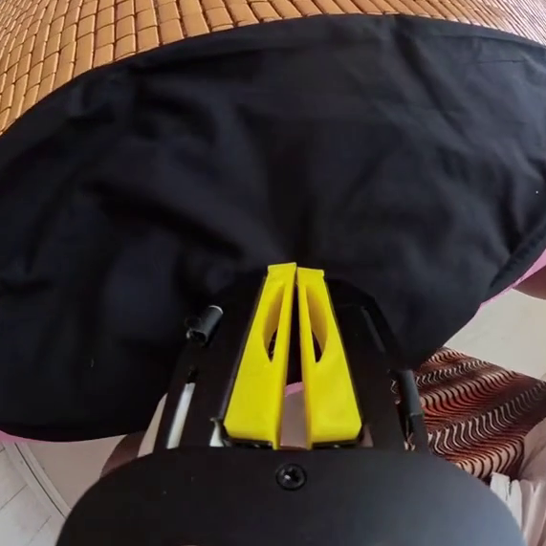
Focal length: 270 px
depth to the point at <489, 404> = 322 mm
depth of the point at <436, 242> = 186 mm
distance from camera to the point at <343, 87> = 185 mm
